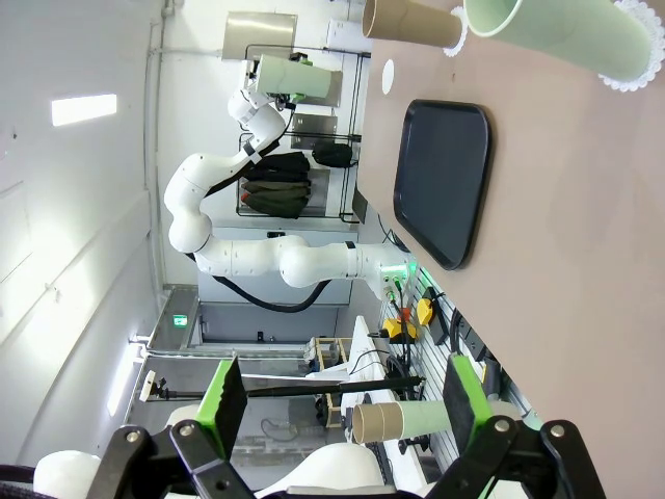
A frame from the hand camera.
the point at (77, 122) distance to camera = 2.12 m
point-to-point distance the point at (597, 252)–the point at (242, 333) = 5.20 m
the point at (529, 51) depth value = 0.37 m
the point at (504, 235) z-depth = 0.45 m
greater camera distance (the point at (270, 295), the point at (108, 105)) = The point at (270, 295)
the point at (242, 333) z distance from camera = 5.14 m
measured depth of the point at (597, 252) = 0.29 m
